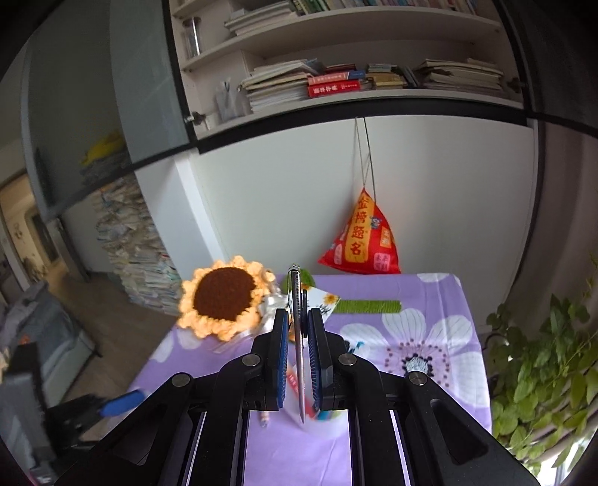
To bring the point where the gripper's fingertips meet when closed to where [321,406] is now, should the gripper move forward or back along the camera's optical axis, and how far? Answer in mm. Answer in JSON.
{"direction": "back", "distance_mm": 62}

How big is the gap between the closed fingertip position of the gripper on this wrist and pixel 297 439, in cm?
21.3

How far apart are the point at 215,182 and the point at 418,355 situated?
2.257ft

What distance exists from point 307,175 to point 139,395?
0.584 meters

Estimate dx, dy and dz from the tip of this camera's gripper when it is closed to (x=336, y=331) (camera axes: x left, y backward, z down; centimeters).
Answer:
(-6.4, -23.0, 8.8)

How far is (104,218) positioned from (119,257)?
27.6 centimetres

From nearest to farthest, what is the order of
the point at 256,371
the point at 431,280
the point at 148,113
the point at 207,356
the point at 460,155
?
the point at 256,371 → the point at 207,356 → the point at 431,280 → the point at 460,155 → the point at 148,113

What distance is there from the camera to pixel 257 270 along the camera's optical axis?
1.555ft

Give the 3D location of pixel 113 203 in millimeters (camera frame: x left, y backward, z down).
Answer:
(975, -919, -277)

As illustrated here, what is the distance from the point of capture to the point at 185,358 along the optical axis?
36.4 centimetres

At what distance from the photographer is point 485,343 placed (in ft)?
2.163

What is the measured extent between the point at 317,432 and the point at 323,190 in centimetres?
54.2

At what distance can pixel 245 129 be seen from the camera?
56.5 centimetres

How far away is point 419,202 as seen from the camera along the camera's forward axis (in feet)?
1.759

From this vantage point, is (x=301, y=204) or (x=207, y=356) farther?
(x=301, y=204)

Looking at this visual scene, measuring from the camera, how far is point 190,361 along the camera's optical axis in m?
0.357

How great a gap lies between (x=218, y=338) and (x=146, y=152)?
0.659 metres

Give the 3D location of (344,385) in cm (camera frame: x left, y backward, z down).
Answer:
(-1.7, -7.0, 4.5)

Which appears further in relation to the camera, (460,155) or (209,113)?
(209,113)

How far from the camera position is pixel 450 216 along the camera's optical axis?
0.525 metres

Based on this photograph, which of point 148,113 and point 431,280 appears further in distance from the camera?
point 148,113

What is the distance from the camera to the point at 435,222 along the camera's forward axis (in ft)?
1.801

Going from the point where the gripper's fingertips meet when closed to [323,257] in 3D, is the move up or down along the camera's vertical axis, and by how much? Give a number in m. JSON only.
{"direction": "up", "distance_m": 0.032}

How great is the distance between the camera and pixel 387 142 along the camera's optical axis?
479 mm

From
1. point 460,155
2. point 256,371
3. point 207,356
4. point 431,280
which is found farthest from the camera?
point 460,155

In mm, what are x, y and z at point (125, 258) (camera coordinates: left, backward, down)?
(1072, -1156, 21)

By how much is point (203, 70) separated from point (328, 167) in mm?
544
